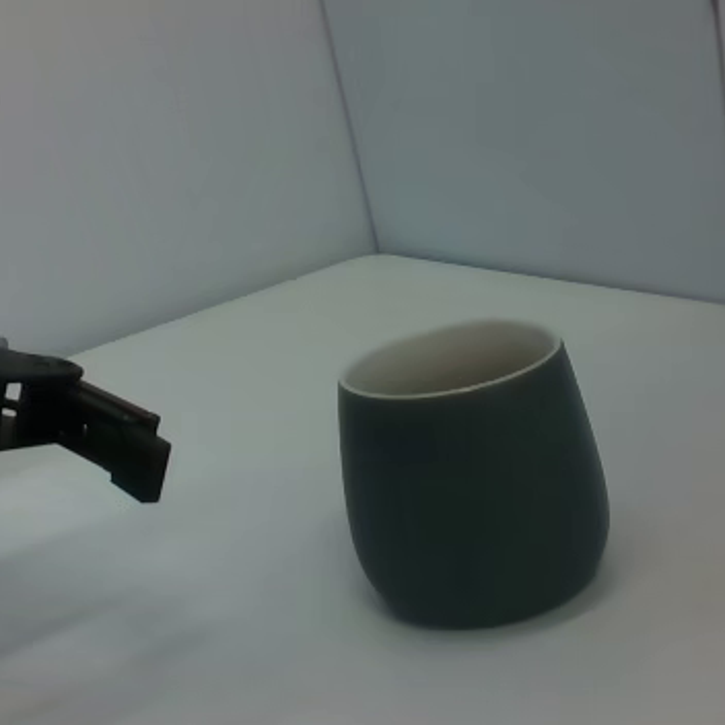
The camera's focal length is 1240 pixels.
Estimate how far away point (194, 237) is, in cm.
98.1
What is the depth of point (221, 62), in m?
0.965
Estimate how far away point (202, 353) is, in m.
0.865
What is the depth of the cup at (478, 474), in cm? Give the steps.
Actual size ≈ 9.2 cm
Opposite edges: (347, 501), (596, 451)
Size in the image = √((596 - 347)² + (501 - 451)²) = 254 px
Depth = focal length × actual size / size in the image = 1240 × 9.2 / 254 = 44.9 cm
